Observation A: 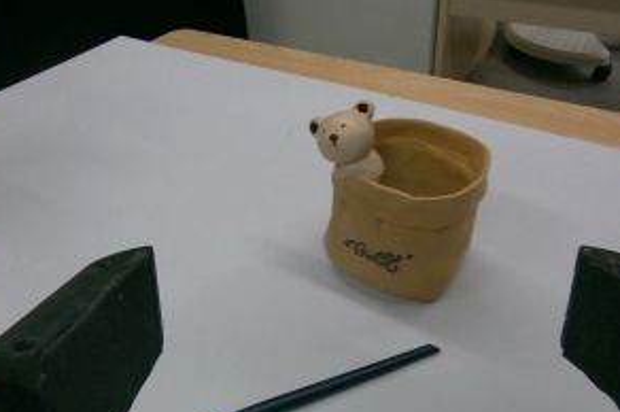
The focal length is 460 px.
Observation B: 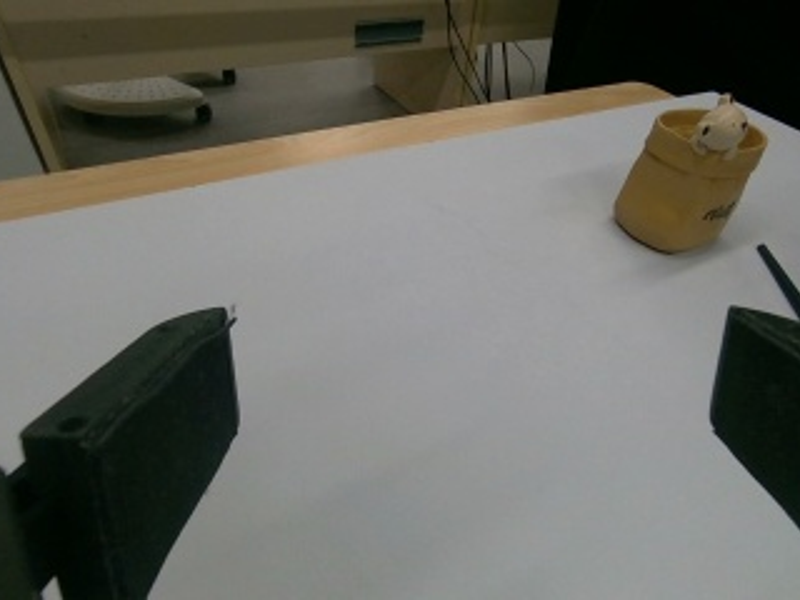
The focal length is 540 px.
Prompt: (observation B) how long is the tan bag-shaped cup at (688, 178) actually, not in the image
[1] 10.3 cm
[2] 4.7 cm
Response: 1

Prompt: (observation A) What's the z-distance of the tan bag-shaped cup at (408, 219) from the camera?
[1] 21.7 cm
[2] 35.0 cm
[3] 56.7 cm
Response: 1

